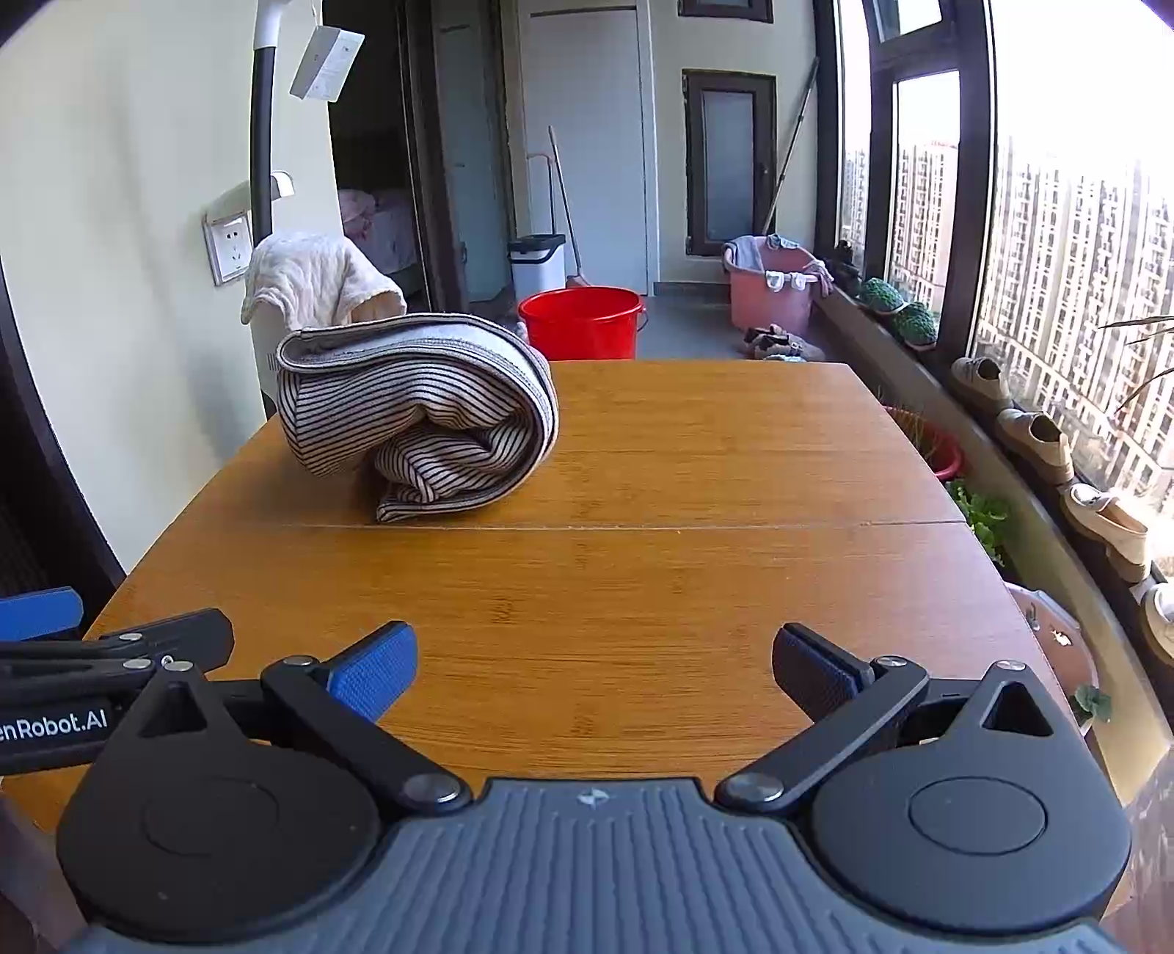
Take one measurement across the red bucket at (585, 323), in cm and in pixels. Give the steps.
Real size ≈ 28.6 cm
Opposite edges: (525, 323), (636, 322)
Size in the image = √((636 − 525)² + (323 − 322)²) = 111 px
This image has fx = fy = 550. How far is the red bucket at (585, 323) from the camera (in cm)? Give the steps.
Depth = focal length × real size / size in the image = 550 × 28.6 / 111 = 141.7 cm
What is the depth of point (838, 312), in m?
1.878
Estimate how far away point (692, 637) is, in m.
0.253
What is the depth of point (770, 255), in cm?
217.3
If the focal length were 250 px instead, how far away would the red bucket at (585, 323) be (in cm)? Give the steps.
Depth = focal length × real size / size in the image = 250 × 28.6 / 111 = 64.4 cm
